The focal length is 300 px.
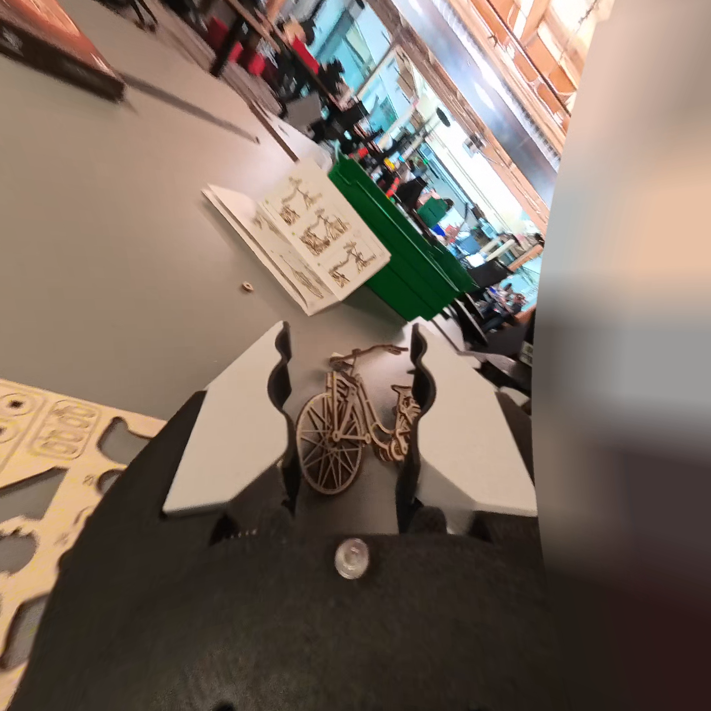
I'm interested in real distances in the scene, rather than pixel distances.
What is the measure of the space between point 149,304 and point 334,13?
7.411m

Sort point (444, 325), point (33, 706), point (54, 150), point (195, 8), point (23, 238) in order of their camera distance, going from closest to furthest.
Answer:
point (33, 706) → point (23, 238) → point (54, 150) → point (444, 325) → point (195, 8)

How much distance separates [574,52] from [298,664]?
6.604 m

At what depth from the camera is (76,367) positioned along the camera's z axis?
0.439ft

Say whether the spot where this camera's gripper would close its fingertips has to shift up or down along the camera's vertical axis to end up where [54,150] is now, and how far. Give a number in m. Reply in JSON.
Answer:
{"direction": "up", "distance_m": 0.120}

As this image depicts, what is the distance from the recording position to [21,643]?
0.279 ft

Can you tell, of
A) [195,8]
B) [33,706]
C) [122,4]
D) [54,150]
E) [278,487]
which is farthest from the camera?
[195,8]

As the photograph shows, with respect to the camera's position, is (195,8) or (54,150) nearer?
(54,150)

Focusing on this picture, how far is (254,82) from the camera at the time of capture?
183.29 inches

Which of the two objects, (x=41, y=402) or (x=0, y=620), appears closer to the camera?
(x=0, y=620)

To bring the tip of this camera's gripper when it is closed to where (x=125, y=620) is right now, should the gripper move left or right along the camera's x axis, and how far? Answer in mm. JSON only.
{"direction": "left", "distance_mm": 36}

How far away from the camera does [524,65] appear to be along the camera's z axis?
4.568 m

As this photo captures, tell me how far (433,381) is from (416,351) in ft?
0.104

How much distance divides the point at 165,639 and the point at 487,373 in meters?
0.359

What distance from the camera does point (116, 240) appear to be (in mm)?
189

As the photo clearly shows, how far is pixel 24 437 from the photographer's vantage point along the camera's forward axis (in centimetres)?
10.8

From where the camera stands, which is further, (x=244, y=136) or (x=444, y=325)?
(x=444, y=325)

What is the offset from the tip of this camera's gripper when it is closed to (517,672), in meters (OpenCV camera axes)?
(0.021, 0.057, -0.113)

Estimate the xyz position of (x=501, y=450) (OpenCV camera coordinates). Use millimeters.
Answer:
(36, 24, 74)

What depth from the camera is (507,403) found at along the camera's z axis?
0.088 m

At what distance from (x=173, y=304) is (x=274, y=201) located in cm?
23.1

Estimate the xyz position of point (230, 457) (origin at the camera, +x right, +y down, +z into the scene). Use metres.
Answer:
(-0.030, 0.024, 0.071)

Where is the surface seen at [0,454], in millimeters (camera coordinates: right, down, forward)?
(-121, 34, 102)

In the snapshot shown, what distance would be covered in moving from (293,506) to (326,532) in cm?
2.8

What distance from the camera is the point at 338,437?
0.205 meters

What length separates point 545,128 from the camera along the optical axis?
14.920ft

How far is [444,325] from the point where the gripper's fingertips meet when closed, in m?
0.662
